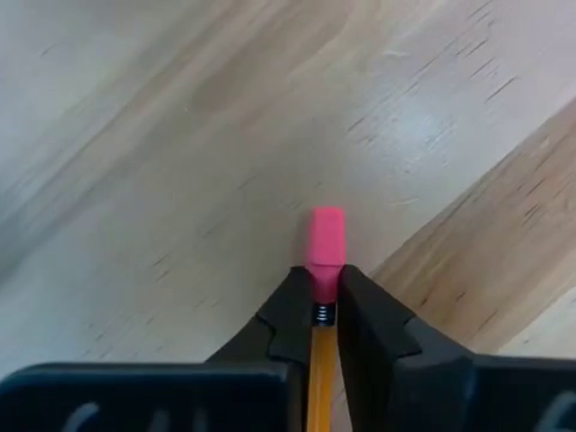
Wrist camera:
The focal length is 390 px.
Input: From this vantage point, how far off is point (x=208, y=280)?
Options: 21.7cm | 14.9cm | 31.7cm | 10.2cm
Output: 10.2cm
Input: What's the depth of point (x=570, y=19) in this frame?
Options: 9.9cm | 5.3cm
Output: 9.9cm
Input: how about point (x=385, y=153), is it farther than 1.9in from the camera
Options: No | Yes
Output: Yes
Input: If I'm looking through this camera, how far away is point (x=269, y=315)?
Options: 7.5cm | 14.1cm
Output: 7.5cm
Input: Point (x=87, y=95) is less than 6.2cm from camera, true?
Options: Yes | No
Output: No
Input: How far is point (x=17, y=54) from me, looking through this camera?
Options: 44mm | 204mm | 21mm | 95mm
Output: 95mm
